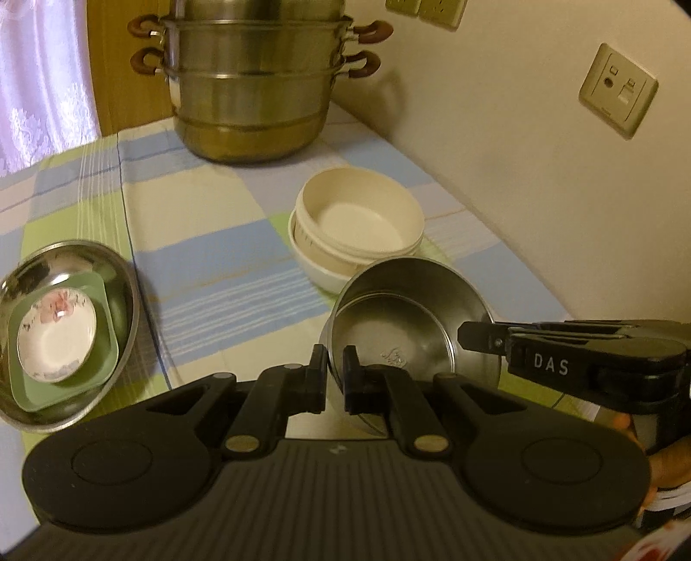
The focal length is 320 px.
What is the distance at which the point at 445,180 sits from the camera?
51.7cm

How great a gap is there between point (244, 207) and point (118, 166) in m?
0.253

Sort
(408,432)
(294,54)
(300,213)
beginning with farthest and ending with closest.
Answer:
(294,54) > (300,213) > (408,432)

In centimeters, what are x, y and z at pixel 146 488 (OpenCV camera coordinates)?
(-3.4, 3.9, 4.1)

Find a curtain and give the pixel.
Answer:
[43,78]

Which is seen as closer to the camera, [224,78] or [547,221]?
[224,78]

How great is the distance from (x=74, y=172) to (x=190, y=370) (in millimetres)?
428

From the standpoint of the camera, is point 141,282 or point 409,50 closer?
point 141,282

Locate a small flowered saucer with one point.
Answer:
[56,341]

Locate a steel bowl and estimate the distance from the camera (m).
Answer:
(414, 319), 0.226 m

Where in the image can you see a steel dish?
[116, 276]

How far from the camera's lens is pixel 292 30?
0.304m

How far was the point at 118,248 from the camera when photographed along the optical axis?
12.70 inches

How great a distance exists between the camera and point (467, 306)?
0.677 ft

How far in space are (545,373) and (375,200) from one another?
10.44 inches

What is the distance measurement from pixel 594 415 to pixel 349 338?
0.359 metres

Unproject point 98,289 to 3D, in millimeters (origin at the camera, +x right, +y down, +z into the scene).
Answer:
(-253, 17, 273)

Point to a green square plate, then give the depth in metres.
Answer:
(103,302), 0.265 metres

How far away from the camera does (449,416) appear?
8.0cm

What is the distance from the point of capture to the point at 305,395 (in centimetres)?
10.0

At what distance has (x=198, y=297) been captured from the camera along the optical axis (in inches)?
12.02

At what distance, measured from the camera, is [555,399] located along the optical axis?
0.960 feet

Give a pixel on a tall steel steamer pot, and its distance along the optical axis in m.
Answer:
(255,86), 0.348 m
